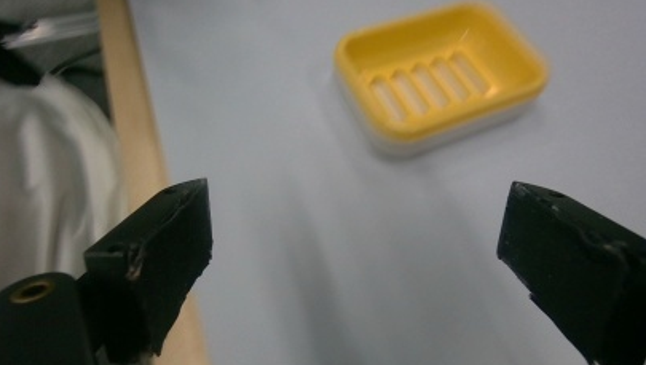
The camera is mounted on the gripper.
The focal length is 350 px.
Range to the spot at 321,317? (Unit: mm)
193

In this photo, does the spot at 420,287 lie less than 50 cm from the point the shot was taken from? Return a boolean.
true

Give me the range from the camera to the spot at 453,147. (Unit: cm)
24.6

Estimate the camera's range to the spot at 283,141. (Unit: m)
0.242

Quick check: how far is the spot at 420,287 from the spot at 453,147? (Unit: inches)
4.0

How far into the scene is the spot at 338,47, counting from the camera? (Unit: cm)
23.9

